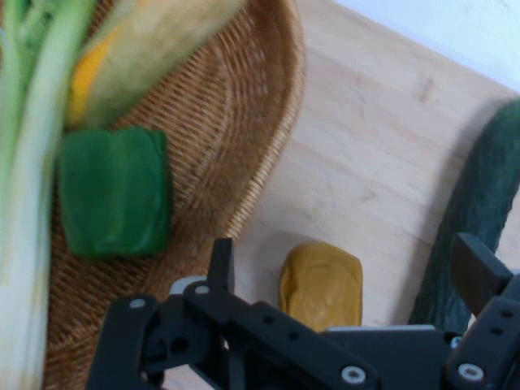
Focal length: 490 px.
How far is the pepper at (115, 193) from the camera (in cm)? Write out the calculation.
Physical size ≈ 7.1 cm
Edge pixels: (113, 131), (118, 256)
Size in the image = sqrt((118 - 113)^2 + (256 - 131)^2) = 125 px
Depth = focal length * physical size / size in the image = 490 * 7.1 / 125 = 27.8 cm
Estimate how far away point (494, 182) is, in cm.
34.7
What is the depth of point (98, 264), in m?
0.33
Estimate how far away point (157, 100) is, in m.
0.36
